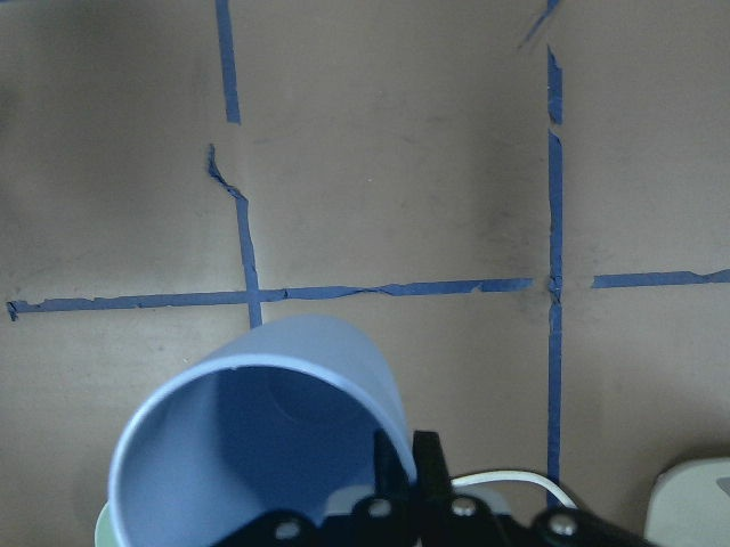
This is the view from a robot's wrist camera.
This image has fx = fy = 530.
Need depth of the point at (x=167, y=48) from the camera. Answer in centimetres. Estimated at 38.7 centimetres.
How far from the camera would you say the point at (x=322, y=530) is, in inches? Roughly 4.4 inches.
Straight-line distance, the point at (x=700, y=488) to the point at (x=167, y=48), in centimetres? About 52.6 centimetres, straight-line.
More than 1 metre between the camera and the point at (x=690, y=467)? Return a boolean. false
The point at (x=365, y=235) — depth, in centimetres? Depth: 40.5 centimetres.
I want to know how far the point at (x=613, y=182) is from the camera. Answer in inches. Its depth is about 15.3 inches.
